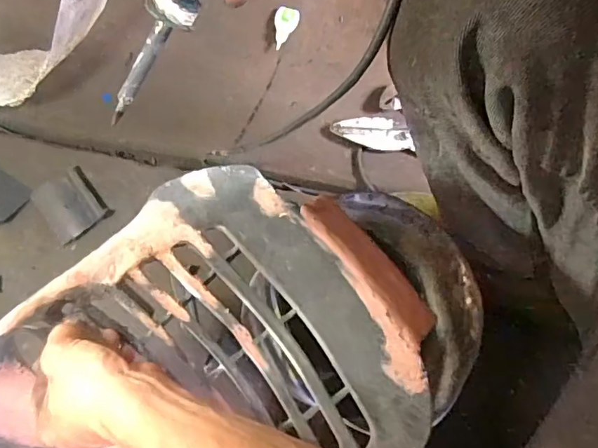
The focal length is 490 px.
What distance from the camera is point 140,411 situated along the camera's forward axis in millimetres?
289

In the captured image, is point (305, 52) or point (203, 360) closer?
point (203, 360)

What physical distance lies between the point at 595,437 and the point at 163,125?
512 millimetres

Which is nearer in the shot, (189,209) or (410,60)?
(410,60)

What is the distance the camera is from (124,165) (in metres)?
0.58

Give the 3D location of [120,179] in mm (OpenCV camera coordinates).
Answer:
(-224, -55, 580)

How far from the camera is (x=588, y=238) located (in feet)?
1.10

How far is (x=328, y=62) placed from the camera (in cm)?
66.5

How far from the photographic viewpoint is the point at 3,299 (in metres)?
0.52

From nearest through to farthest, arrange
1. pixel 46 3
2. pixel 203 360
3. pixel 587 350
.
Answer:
1. pixel 203 360
2. pixel 587 350
3. pixel 46 3

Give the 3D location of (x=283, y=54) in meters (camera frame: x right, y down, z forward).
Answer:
(-0.023, -0.239, 0.664)

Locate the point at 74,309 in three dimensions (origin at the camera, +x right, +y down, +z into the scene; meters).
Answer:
(-0.184, 0.070, 0.386)

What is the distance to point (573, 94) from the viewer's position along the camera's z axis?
235 mm

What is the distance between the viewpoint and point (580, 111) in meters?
0.24

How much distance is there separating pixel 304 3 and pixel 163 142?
0.965 ft

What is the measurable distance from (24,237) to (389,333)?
45.1 centimetres

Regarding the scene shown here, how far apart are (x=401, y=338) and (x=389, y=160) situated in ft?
1.23

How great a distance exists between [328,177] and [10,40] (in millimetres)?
502

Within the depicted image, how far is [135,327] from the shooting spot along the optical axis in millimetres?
403

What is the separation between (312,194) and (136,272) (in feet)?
1.03

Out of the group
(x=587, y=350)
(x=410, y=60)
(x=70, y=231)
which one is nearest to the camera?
(x=410, y=60)

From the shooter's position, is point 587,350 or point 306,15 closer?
point 587,350

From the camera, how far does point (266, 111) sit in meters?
0.63
